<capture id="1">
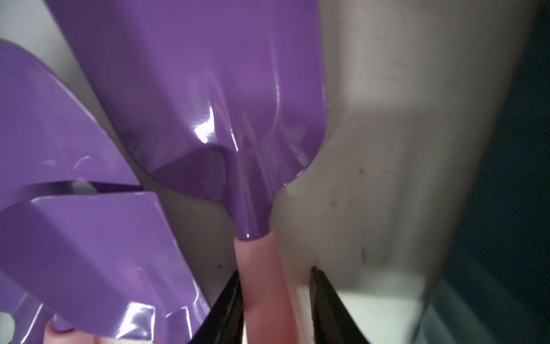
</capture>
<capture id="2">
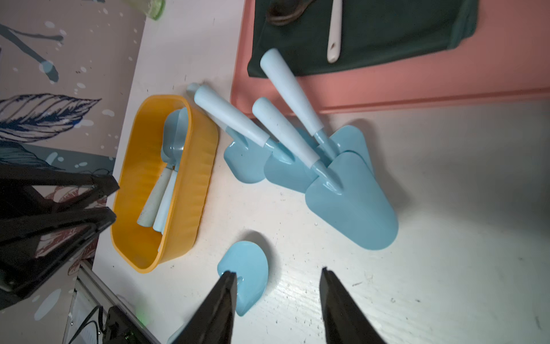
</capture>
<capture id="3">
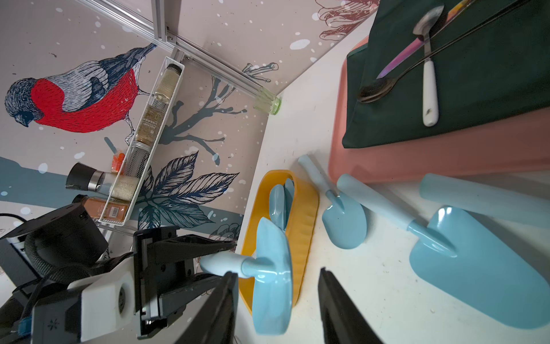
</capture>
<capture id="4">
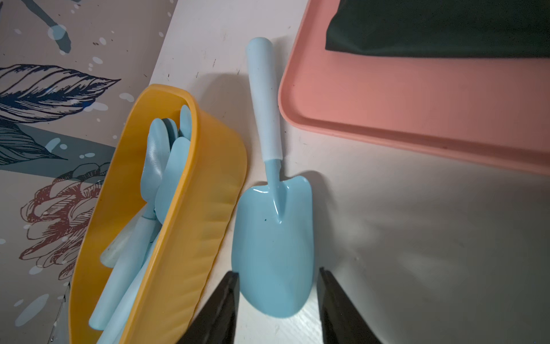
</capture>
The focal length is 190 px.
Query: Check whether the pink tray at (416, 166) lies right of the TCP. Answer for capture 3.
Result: Yes
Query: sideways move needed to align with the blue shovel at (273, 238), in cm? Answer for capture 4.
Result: 0.3 cm left
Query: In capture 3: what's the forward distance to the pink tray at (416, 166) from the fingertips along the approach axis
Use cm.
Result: 14.8 cm
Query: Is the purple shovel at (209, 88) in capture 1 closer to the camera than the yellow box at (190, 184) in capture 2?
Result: Yes
